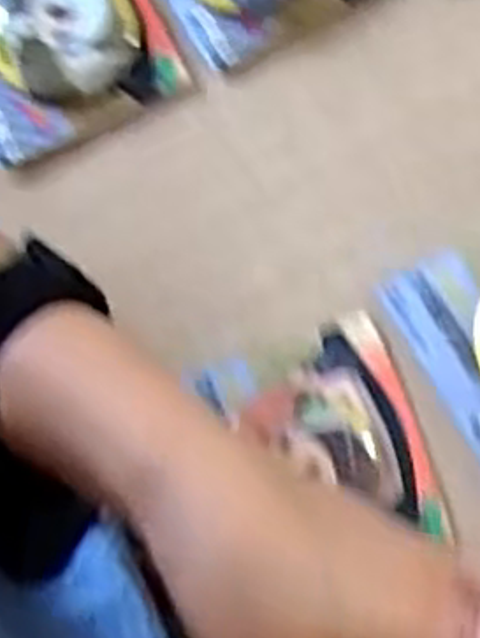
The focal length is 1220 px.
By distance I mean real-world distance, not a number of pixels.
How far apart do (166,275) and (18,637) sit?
20.2cm

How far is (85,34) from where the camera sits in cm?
47.1

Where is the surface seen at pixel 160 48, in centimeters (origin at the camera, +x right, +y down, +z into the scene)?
(-3.2, -10.8, 47.8)

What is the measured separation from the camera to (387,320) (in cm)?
44.3

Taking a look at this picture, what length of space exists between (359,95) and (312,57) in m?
0.025

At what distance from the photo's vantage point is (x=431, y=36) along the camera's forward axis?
474mm

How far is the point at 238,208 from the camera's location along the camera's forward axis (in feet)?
1.520

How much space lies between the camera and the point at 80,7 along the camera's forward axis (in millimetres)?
473

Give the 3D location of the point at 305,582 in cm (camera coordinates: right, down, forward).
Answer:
(1.6, 6.5, 30.8)

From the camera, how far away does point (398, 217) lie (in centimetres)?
45.6

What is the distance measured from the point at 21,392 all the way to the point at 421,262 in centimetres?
17.5

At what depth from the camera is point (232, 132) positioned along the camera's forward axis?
0.472 metres

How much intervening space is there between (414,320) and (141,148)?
125 mm

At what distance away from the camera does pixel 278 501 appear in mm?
316

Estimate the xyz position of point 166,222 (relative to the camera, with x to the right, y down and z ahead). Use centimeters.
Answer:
(-2.8, -3.7, 46.3)

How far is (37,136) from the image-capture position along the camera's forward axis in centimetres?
47.1
